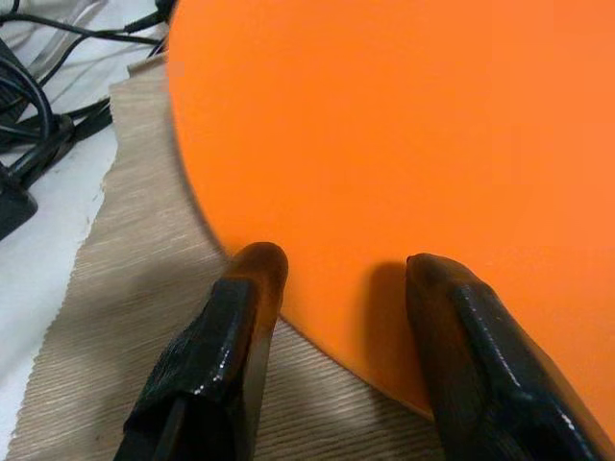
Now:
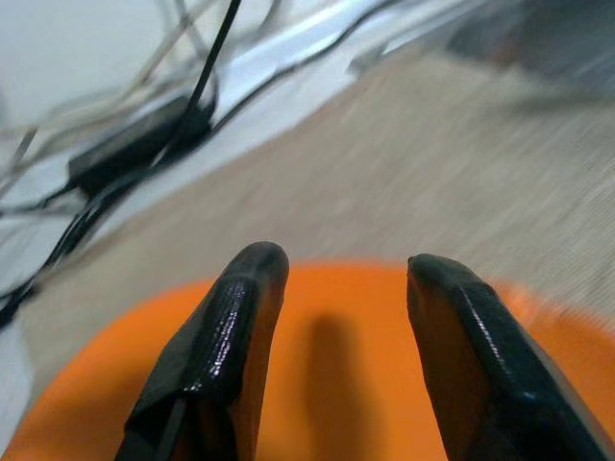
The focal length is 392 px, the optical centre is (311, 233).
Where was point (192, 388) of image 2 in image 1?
on the gripper
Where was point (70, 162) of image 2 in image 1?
out of view
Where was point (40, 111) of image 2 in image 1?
out of view
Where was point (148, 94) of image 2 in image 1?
out of view
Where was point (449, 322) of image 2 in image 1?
on the gripper
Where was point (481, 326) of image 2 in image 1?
on the gripper
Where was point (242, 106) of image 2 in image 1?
out of view
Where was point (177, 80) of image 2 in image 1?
out of view
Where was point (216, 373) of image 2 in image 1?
on the gripper
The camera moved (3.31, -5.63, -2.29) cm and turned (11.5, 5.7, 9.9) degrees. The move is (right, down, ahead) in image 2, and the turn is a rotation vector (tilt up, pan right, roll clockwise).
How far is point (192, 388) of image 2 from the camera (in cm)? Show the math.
In image 1: it moves with the camera, so can't triangulate
Depth by eye: about 5.7 cm
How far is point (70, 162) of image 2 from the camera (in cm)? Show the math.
In image 1: out of view, so can't triangulate
Depth by eye: about 35.8 cm
